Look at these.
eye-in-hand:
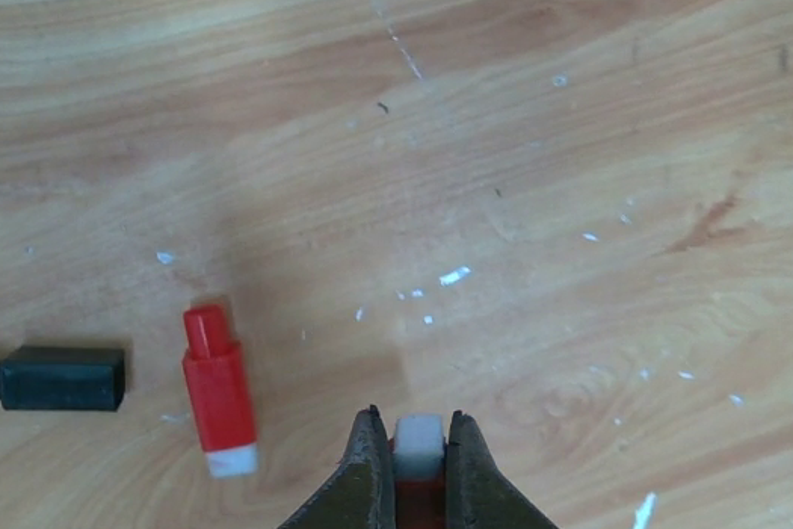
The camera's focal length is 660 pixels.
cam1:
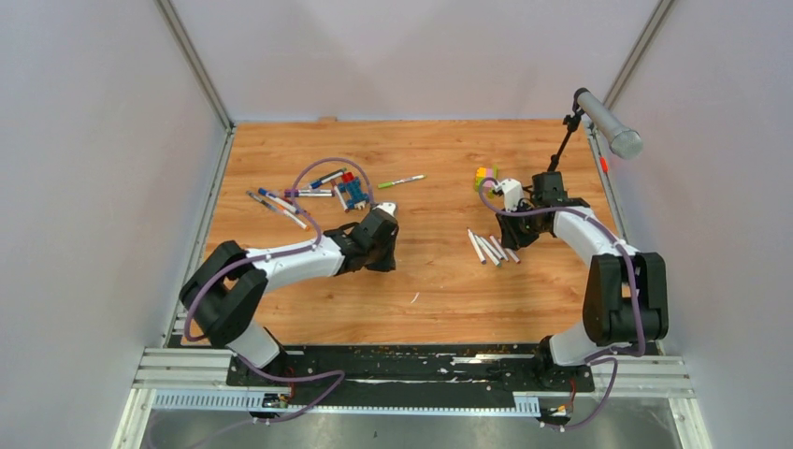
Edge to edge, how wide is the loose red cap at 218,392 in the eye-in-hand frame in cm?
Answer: 1.4 cm
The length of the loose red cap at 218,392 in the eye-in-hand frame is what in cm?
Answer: 4.2 cm
